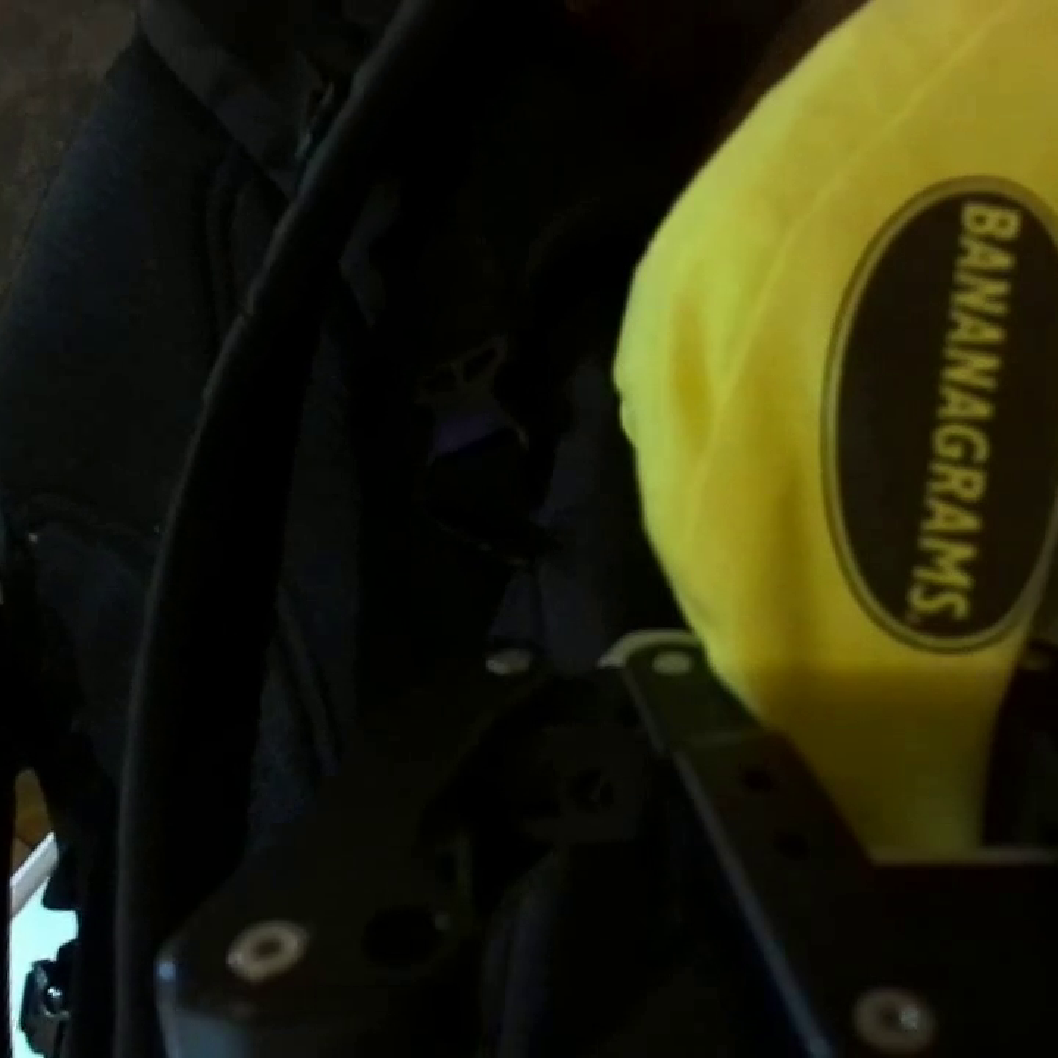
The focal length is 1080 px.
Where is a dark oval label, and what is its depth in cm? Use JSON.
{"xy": [958, 318], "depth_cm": 11.2}
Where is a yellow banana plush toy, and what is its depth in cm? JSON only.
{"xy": [880, 269], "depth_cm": 11.2}
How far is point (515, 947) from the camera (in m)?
0.100
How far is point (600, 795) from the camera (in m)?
0.109
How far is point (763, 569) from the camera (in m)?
0.117
